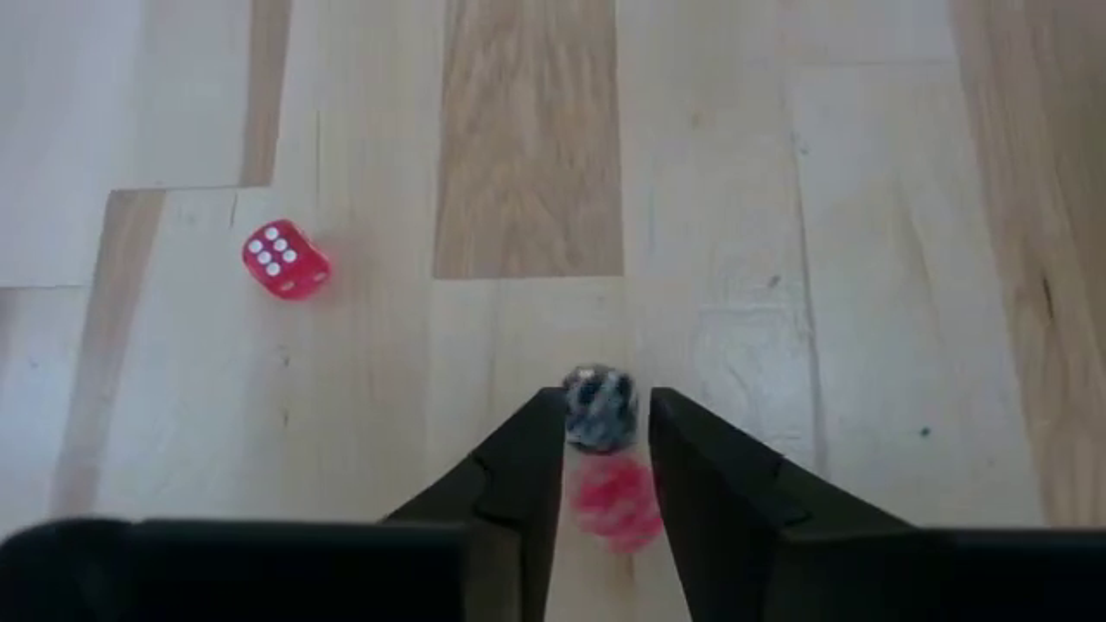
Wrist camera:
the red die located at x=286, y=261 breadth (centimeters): 1.8
